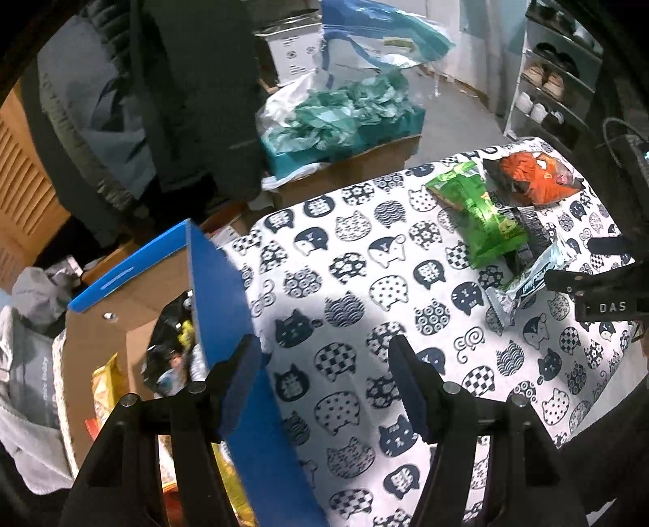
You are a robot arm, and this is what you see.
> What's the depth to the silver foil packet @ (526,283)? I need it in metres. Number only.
0.192
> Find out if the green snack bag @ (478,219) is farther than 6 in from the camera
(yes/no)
yes
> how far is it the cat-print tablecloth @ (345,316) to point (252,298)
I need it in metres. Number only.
0.101
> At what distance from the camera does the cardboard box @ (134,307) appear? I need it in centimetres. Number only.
24.0
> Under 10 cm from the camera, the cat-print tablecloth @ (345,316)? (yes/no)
no
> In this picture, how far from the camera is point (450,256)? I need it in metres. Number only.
0.263
